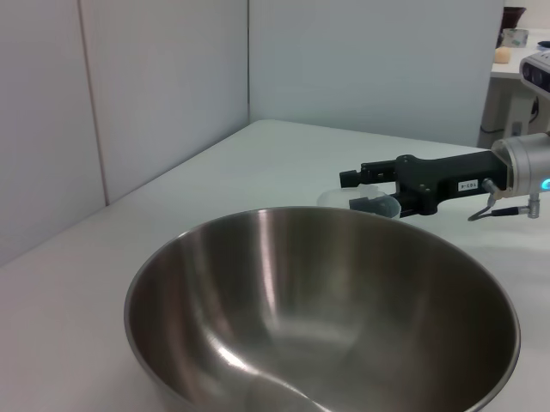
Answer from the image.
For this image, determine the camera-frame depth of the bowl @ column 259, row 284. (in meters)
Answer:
0.406 meters
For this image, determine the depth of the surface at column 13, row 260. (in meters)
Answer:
0.501 meters
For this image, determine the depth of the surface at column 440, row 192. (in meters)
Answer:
0.480 meters
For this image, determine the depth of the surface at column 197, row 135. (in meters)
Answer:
0.764 meters
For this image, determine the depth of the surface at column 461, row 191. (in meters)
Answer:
0.478 meters
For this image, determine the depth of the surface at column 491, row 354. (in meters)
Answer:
0.295 meters
